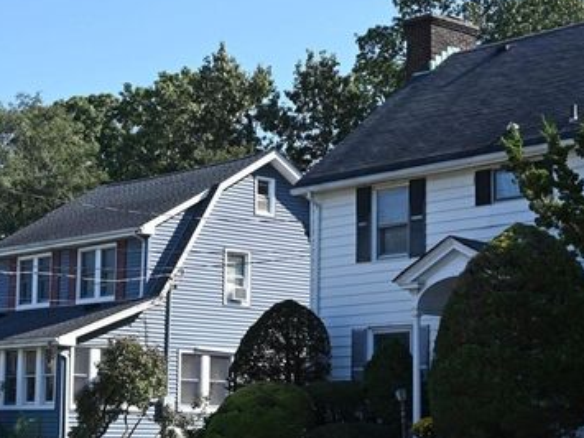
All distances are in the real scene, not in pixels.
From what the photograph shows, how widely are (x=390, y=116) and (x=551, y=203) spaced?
33.9 ft

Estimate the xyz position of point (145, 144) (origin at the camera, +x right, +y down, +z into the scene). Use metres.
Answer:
(-6.19, -3.16, 58.31)

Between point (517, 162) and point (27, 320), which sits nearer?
point (517, 162)

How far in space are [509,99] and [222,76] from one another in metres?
31.7

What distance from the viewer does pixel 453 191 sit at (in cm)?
2568

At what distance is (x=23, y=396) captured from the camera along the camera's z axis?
36.1 meters

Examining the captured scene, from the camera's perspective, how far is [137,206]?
38.6m

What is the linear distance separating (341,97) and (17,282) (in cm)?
1896

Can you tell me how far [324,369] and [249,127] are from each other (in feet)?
102

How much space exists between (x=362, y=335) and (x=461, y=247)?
4.58 metres

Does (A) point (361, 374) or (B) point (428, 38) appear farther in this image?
(B) point (428, 38)

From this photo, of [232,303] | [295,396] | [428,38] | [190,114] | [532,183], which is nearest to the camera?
[532,183]

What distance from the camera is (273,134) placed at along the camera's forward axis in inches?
2247

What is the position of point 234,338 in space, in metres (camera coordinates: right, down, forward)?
(-1.58, 3.26, 37.85)

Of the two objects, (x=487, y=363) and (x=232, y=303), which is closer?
(x=487, y=363)

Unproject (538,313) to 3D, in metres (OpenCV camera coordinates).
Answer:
(3.60, 1.38, 20.21)

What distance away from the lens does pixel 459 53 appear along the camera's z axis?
31543mm

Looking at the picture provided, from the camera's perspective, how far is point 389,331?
26.7 metres

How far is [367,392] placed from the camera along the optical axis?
25.2 m

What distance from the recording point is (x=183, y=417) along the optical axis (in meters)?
34.6

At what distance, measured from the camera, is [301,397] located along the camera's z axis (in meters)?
24.8

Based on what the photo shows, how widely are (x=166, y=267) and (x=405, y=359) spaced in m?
12.7

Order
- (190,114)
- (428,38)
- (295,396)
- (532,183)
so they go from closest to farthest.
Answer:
(532,183) → (295,396) → (428,38) → (190,114)
